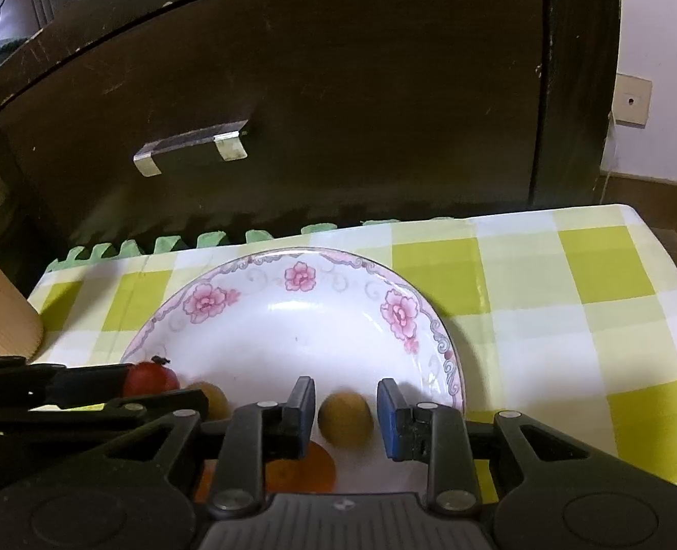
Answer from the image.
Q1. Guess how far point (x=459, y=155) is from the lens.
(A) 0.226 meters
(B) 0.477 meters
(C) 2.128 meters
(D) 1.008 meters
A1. A

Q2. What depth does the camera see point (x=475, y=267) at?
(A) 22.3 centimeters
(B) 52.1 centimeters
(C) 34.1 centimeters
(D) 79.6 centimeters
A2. A

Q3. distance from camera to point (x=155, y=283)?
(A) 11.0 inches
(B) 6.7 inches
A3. A

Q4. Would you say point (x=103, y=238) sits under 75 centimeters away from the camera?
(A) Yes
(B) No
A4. A

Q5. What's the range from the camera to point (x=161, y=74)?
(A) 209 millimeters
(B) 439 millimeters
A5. A

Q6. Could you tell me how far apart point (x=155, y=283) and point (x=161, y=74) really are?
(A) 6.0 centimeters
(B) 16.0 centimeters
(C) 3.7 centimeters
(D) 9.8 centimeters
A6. B

